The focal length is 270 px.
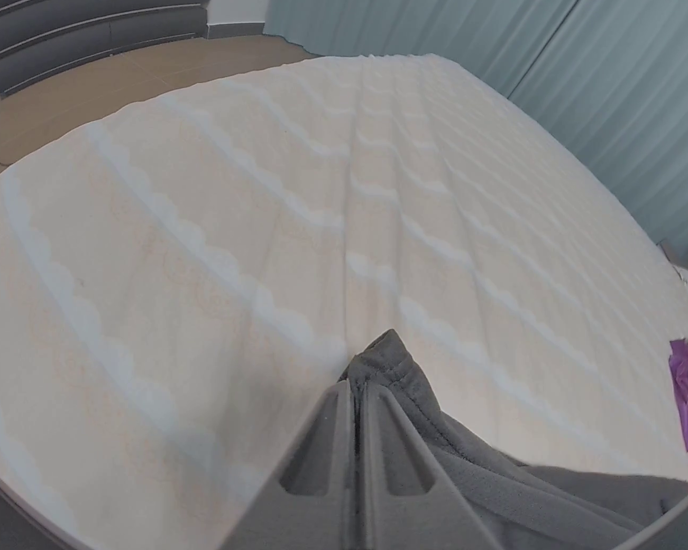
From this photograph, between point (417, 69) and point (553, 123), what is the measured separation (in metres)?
1.043

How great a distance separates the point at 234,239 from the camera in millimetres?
167

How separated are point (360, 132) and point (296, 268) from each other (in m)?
0.192

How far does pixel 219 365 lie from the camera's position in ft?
0.423

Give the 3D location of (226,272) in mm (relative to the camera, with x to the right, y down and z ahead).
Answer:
(-69, 0, 155)

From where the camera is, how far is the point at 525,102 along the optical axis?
1.056m

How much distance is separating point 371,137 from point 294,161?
110mm

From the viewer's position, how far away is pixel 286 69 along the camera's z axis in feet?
0.963

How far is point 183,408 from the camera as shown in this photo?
11.2cm

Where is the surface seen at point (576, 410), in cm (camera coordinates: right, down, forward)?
(20.8, 12.9, 18.9)

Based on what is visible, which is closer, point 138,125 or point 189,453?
point 189,453

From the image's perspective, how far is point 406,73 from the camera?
0.490 metres

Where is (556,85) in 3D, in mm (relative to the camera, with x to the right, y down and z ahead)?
(1035, -901, 922)

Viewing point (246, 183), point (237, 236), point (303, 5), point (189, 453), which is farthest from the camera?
point (303, 5)

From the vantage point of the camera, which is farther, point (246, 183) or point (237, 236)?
point (246, 183)

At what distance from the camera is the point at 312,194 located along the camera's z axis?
20.9cm

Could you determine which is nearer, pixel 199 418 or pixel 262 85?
pixel 199 418

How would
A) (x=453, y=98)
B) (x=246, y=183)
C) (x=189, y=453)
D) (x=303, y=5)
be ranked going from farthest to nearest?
1. (x=303, y=5)
2. (x=453, y=98)
3. (x=246, y=183)
4. (x=189, y=453)

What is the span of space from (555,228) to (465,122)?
0.870 feet

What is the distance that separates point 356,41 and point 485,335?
1.793 m

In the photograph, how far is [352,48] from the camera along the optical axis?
4.340ft

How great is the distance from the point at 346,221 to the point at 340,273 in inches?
1.87

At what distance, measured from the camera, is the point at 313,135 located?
0.248 meters
